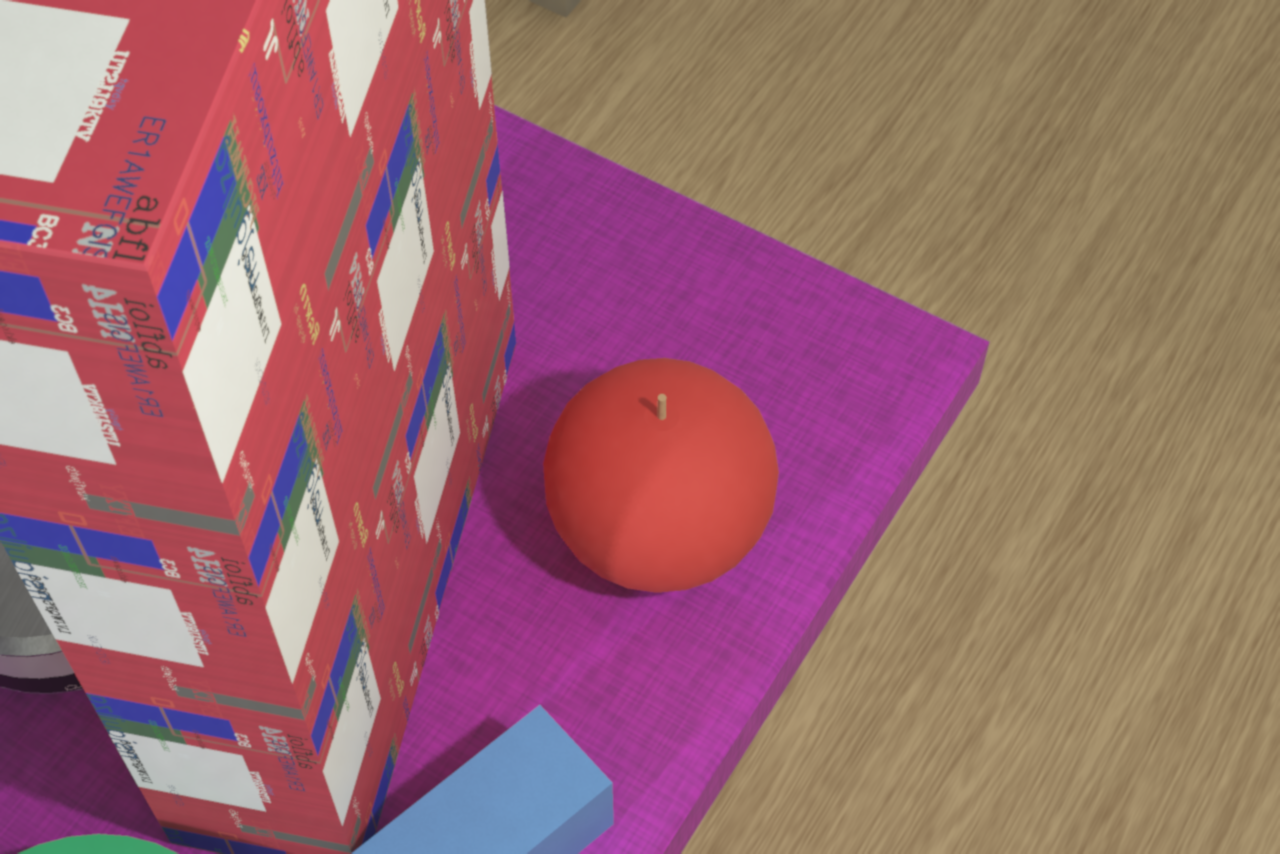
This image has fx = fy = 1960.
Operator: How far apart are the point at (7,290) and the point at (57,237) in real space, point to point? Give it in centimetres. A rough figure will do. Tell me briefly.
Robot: Somewhere around 2 centimeters.
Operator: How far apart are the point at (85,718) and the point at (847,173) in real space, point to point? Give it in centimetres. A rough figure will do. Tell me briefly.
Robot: Somewhere around 136 centimeters.
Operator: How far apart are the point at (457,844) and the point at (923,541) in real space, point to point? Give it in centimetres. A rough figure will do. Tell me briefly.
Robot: Somewhere around 114 centimeters.
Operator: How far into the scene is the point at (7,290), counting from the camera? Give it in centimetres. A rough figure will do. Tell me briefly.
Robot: About 34 centimeters.
